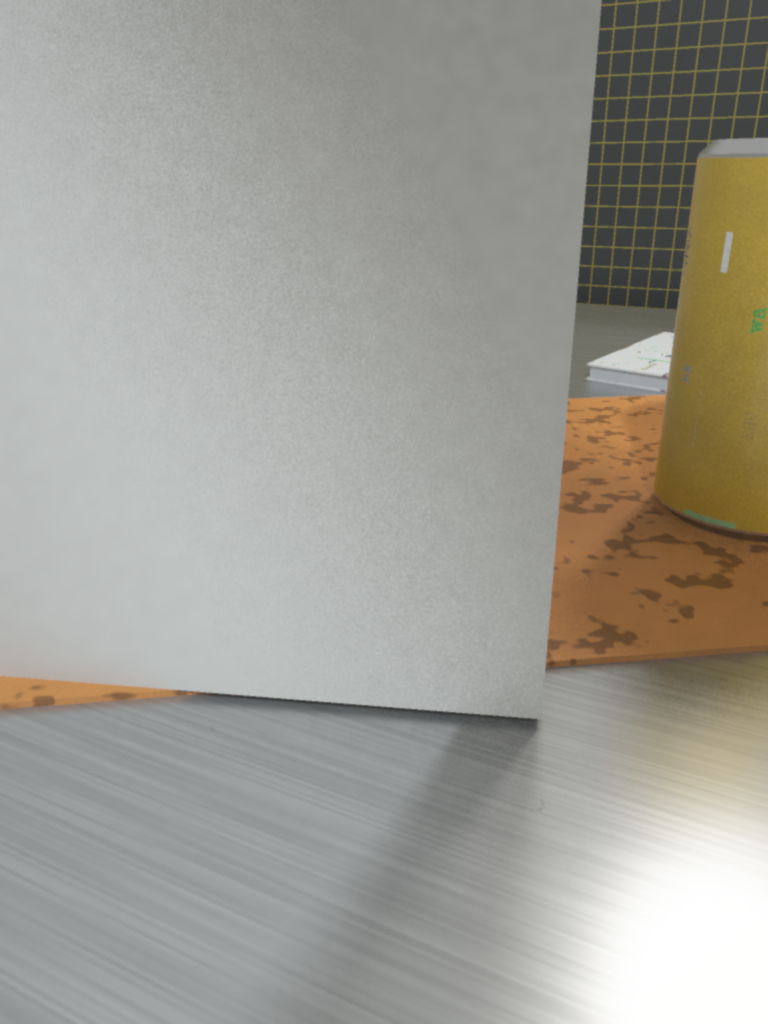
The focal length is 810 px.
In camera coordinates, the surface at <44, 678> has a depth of 201 mm.
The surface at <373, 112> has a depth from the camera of 140 mm.
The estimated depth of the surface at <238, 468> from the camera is 171 mm.
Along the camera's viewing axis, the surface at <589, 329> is 614 mm out.
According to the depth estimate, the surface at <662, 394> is 444 mm from the camera.
